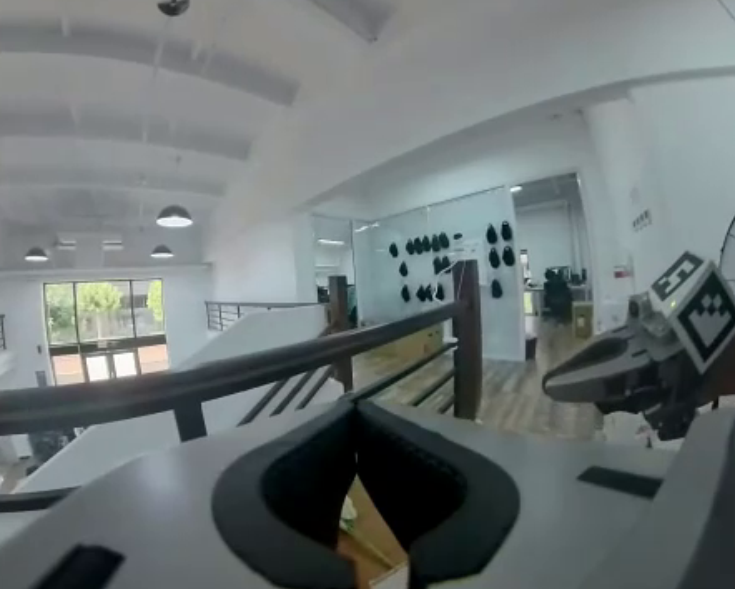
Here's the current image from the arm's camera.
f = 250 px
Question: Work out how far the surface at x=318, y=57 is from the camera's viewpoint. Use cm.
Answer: 213.4 cm

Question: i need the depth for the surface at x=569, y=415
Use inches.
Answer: 66.7 in

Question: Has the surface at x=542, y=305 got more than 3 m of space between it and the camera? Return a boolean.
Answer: true

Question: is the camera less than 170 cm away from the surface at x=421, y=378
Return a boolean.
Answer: false

